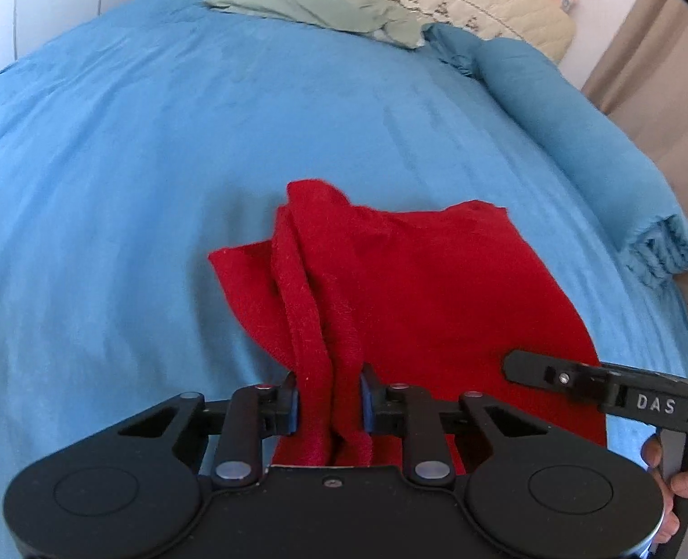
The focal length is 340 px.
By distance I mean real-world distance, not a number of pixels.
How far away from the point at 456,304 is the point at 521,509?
0.168 meters

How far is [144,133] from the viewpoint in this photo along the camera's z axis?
0.866ft

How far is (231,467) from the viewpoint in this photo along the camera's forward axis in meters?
0.058

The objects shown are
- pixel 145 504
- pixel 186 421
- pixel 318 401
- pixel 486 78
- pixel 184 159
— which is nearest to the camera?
pixel 145 504

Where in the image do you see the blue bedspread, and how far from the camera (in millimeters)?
(133, 186), 224 millimeters

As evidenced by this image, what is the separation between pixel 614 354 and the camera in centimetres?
31.7

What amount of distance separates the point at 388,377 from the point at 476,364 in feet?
0.190

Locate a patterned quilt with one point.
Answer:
(486, 15)

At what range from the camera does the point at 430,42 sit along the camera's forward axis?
1.007 m

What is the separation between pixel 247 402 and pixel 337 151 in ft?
1.001

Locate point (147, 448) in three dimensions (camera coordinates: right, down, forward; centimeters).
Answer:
(-4.4, 3.7, 5.9)

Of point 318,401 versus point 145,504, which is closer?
point 145,504

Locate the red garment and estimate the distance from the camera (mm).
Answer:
[409, 290], 206 mm

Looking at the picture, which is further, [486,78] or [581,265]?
[486,78]

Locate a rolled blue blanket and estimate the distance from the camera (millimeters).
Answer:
[576, 132], 555 millimeters

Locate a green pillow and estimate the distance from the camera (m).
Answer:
(318, 10), 0.735 m

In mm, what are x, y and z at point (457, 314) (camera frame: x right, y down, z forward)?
(72, 21, 201)

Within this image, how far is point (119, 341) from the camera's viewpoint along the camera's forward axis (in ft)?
0.518

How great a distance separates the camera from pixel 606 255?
1.514 feet

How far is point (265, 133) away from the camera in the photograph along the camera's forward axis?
0.318 m

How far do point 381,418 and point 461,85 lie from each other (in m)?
0.940

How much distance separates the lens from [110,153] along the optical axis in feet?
0.773
